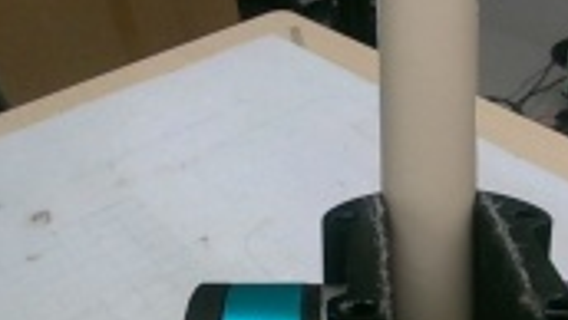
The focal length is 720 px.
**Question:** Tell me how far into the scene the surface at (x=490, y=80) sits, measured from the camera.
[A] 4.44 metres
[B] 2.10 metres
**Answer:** B

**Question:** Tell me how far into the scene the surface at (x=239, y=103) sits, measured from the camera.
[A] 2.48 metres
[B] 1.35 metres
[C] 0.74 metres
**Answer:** C

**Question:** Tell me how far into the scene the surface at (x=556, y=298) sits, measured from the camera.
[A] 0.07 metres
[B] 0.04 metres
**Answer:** A

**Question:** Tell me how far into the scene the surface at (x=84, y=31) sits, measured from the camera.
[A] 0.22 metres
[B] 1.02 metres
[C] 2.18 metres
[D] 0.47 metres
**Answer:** C

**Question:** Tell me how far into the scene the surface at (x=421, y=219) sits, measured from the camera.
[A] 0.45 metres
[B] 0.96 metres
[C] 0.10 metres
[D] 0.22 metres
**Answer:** C

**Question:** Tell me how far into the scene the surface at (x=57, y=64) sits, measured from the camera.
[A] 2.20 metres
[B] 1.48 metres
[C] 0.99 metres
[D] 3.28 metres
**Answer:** A

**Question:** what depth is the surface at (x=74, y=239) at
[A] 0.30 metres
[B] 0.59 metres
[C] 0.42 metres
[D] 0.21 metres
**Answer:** B

